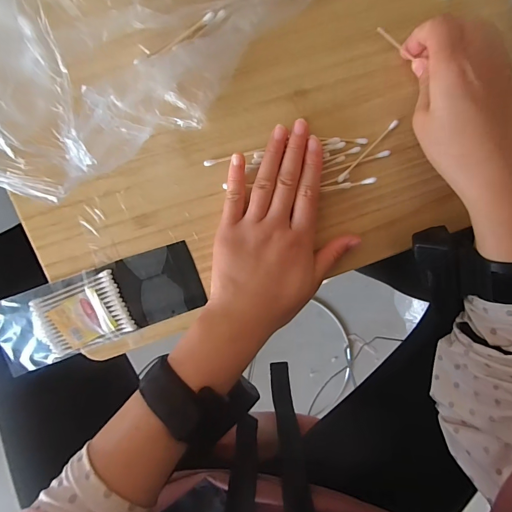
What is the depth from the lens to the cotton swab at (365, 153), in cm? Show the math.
Edges: (398, 120), (337, 182)
Actual size across the line of sight ≈ 7.2 cm
Size in the image = √((398 - 337)² + (182 - 120)²) = 87 px
Focal length ≈ 350 px
Depth = focal length × actual size / size in the image = 350 × 7.2 / 87 = 29.0 cm
